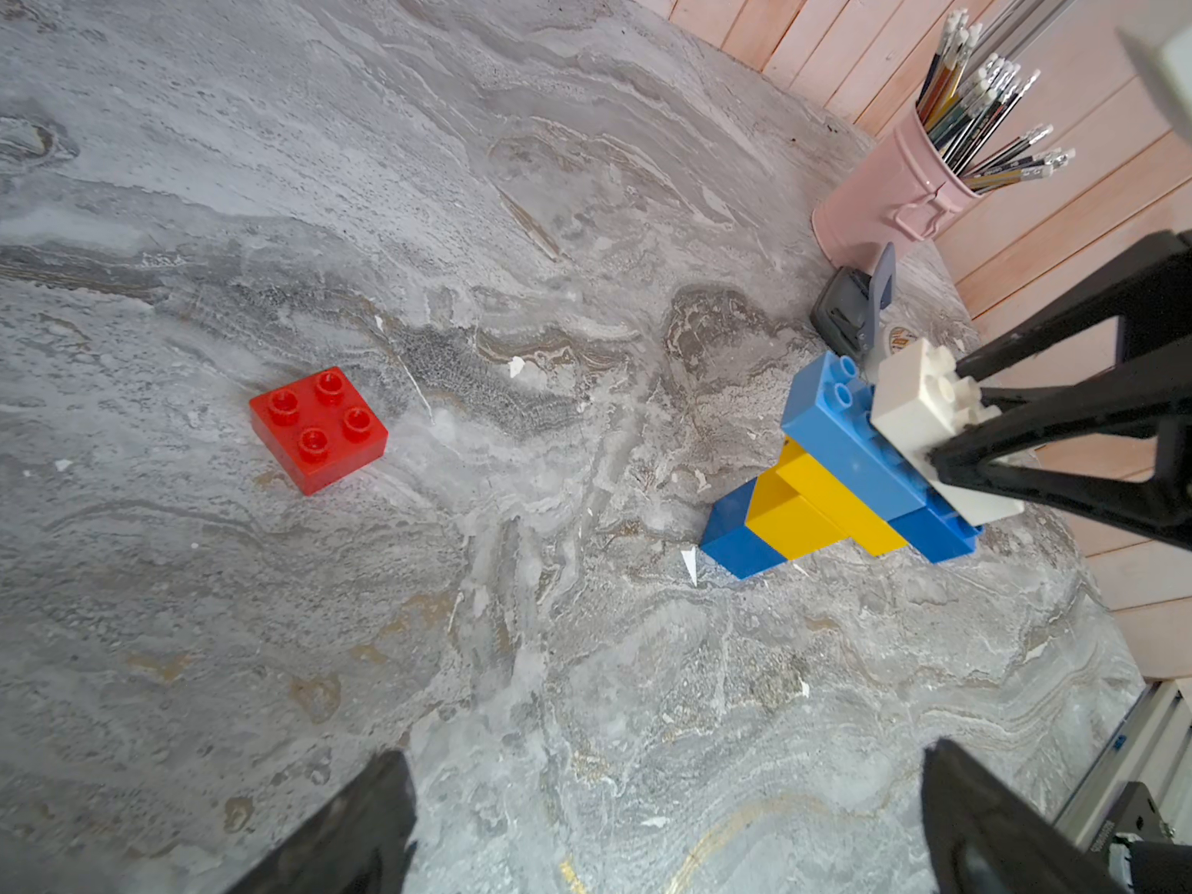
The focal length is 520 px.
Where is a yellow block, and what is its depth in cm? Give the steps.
Location: (807, 475)
Edge pixels: (781, 454), (891, 550)
Size in the image = sqrt((891 - 781)^2 + (550 - 454)^2) = 146 px
True size: about 6.0 cm
Distance from the camera = focal length * true size / size in the image = 520 * 6.0 / 146 = 21.4 cm
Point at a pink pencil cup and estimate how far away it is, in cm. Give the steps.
Location: (899, 200)
Edge pixels: (855, 168), (917, 243)
Size in the image = sqrt((917 - 855)^2 + (243 - 168)^2) = 97 px
True size: about 8.1 cm
Distance from the camera = focal length * true size / size in the image = 520 * 8.1 / 97 = 43.4 cm
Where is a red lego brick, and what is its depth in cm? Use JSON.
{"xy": [314, 421], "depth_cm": 18.5}
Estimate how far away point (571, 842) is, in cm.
19.6
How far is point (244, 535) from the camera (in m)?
0.177
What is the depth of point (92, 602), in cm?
15.2
